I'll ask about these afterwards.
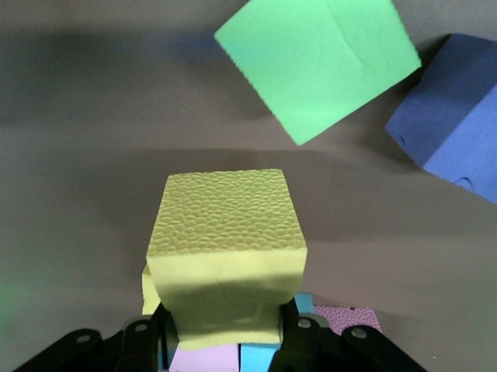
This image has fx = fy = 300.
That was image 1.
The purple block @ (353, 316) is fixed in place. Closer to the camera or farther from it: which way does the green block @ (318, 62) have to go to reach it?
Farther.

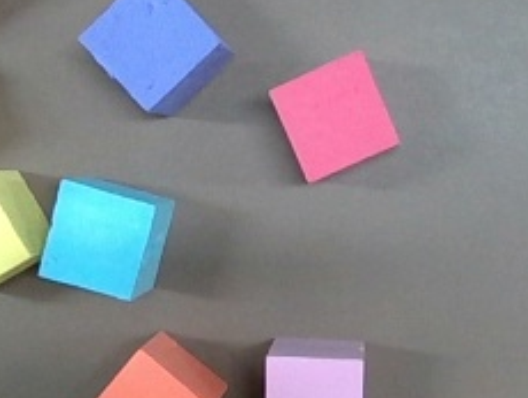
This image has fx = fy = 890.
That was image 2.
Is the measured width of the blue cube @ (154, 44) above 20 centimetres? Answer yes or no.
No.

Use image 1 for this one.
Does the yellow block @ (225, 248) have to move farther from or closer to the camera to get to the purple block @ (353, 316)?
Farther.

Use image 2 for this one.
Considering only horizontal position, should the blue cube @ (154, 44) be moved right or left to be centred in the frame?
Right.

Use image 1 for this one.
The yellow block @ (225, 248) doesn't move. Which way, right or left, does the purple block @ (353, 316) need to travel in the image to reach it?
Left.

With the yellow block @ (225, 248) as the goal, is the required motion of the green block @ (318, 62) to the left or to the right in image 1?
Left.

